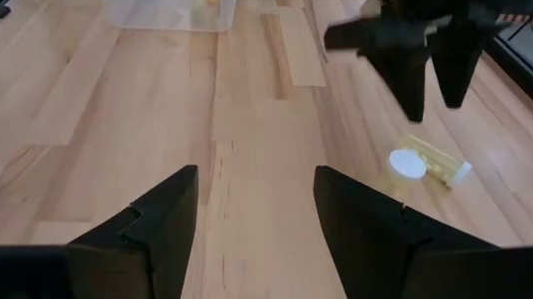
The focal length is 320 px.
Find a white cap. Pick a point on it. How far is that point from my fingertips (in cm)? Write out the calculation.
Where the fingertips would meet: at (261, 177), depth ≈ 10.9 cm
White cap: at (405, 163), depth ≈ 23.4 cm
Ahead = object depth - fingertip depth = 23.4 - 10.9 = 12.5 cm
Right of the fingertips ≈ 11.8 cm
Down from the fingertips ≈ 1.1 cm
Straight-line distance = √(ahead² + right² + down²) = √(12.5² + 11.8² + 1.1²) = 17.2 cm
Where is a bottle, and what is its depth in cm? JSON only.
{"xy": [447, 169], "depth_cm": 30.7}
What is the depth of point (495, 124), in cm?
35.7
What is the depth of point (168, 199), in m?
0.08
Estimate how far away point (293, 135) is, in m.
0.33
